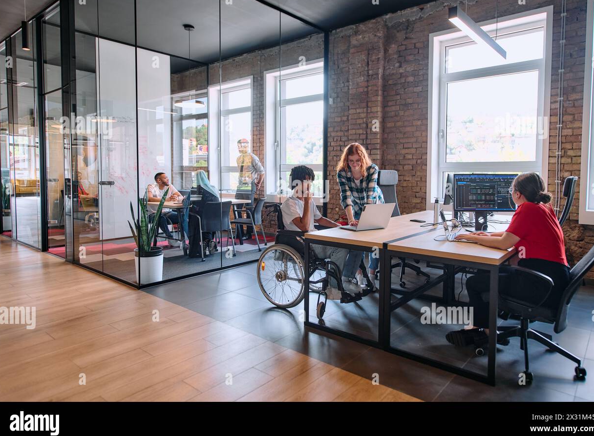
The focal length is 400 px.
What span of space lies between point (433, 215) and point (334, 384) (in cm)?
267

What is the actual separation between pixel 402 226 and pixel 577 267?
1.46 metres

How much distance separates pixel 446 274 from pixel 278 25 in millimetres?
4585

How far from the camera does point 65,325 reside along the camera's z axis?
11.0ft

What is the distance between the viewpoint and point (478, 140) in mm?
5331

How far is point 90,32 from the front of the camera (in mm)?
4903

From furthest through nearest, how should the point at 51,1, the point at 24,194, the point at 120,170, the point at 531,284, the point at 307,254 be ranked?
1. the point at 24,194
2. the point at 51,1
3. the point at 120,170
4. the point at 307,254
5. the point at 531,284

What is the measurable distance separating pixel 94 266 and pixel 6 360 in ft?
8.33

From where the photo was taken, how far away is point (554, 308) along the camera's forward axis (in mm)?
2359

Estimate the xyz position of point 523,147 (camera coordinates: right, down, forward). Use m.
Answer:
(2.86, -0.89, 4.93)

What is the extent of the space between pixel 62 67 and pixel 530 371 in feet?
21.1

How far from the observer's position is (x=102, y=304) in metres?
3.90

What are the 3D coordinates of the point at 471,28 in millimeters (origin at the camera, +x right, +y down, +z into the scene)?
(1654, -1802, 3699)

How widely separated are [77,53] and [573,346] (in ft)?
20.4

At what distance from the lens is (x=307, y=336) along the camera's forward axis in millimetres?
3101

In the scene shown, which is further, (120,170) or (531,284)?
(120,170)

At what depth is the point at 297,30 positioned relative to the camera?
6.44 metres

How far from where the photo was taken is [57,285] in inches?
180

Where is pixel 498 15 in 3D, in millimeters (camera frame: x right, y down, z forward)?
(2541, -2559, 4917)

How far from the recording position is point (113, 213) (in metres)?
4.91

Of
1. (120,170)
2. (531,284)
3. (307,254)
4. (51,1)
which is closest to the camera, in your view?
(531,284)

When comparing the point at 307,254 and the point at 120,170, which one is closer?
the point at 307,254
